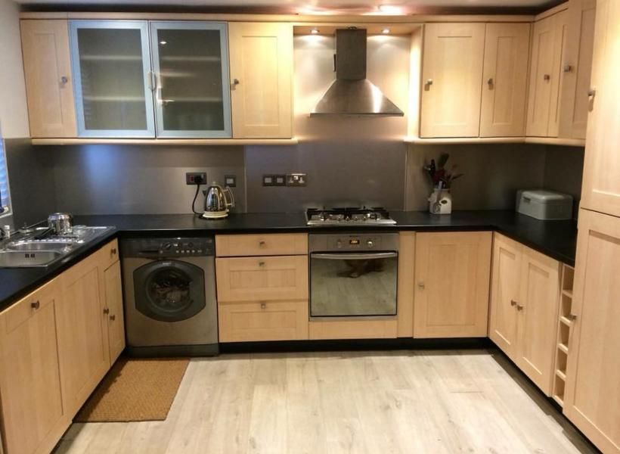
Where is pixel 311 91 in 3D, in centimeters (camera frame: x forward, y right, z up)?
(350, 1, 96)

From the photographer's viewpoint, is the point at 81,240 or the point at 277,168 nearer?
the point at 81,240

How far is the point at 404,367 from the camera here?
3.11 m

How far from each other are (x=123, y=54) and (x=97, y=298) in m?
1.56

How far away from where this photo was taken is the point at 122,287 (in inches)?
123

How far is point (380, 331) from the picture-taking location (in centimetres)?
328

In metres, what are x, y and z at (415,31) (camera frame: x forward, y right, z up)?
(3.35, 0.72, 1.33)

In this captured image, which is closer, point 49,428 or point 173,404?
point 49,428

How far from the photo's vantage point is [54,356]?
2.16 m

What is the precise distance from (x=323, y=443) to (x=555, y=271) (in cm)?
141

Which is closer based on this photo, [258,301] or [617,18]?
[617,18]

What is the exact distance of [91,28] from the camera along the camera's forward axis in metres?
3.09

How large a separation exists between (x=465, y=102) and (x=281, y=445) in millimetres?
2402

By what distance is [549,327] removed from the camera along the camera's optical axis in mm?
2514

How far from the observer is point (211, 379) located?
2.96 metres

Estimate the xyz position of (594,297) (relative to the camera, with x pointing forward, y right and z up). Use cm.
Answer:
(209, 121, -30)

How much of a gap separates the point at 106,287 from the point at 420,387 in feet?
6.25

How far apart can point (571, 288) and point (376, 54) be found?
79.7 inches

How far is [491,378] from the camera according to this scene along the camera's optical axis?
2951 millimetres

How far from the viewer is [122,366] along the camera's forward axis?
3102mm

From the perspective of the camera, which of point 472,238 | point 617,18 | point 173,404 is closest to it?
point 617,18

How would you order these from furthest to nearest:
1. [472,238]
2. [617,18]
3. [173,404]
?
[472,238] > [173,404] > [617,18]

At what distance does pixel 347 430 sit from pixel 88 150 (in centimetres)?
257
